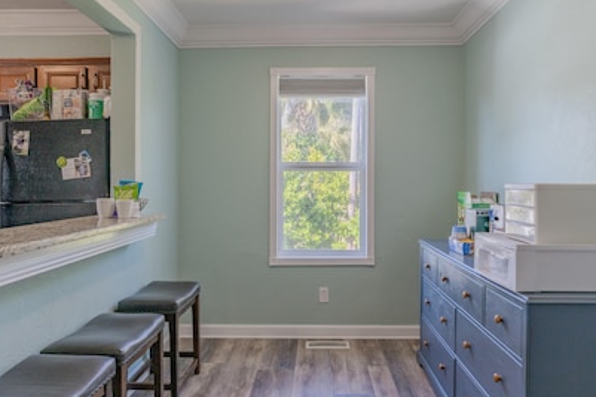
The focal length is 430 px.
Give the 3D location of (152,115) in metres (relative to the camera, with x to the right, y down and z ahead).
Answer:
(-1.03, -0.60, 3.12)

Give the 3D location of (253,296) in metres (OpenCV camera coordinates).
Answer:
(-0.37, 0.83, 3.73)

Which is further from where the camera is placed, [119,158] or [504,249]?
[119,158]

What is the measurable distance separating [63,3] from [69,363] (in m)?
2.70

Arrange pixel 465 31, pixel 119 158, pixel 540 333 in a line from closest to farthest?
pixel 540 333 < pixel 119 158 < pixel 465 31

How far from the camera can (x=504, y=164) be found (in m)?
2.83

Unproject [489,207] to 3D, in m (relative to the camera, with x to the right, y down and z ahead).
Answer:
(1.18, 0.05, 2.61)

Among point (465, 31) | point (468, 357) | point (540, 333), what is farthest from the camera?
point (465, 31)

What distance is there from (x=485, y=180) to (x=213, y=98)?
2289 mm

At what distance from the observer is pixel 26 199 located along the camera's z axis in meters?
2.71

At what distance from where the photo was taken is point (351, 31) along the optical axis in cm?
353

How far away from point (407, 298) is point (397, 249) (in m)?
0.43

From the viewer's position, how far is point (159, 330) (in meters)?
2.31

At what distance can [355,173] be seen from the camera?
3757 mm

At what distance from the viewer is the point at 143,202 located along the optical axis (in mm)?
2562

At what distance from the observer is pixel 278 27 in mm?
3536

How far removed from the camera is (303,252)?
12.4ft

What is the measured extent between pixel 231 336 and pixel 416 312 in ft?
5.22

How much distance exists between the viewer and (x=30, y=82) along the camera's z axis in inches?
133

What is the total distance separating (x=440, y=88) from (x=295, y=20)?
1.34m

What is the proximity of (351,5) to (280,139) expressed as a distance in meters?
1.21

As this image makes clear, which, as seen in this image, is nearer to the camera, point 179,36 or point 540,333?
point 540,333

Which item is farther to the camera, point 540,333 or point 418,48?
point 418,48
